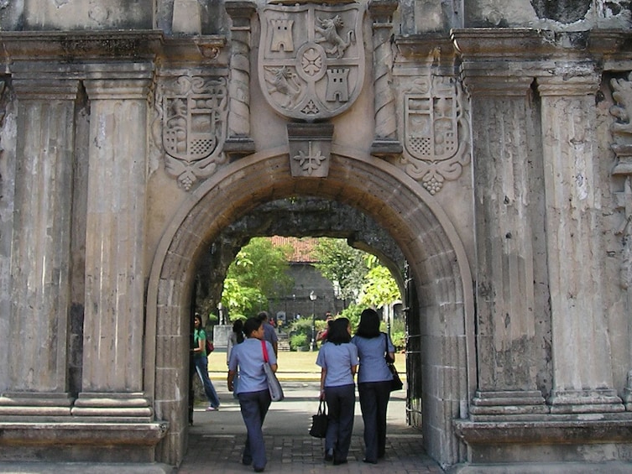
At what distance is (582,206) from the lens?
7.64 m

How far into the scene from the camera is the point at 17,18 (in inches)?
304

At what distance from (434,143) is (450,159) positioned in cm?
22

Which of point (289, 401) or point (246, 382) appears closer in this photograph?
point (246, 382)

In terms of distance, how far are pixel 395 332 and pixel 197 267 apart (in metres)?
26.0

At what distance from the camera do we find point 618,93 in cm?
782

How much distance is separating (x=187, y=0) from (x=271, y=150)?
174 centimetres

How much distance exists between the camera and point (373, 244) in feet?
45.1

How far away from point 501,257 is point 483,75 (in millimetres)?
1752

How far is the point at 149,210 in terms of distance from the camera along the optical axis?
7633 mm

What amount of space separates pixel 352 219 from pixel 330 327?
232 inches

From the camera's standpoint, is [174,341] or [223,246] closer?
[174,341]

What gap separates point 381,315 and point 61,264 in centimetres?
3034

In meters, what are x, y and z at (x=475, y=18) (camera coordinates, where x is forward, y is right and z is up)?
(7.83, 1.55, 2.12)

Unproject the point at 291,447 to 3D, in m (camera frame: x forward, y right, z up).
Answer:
(8.95, -0.27, -2.35)

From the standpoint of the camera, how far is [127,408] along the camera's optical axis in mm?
7102

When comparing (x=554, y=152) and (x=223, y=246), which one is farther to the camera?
(x=223, y=246)

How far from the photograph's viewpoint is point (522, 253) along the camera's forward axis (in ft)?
24.8

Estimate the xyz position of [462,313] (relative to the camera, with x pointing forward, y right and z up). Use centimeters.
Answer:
(758, 138, -72)

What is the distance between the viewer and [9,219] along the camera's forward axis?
7506 millimetres

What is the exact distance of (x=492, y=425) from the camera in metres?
7.14
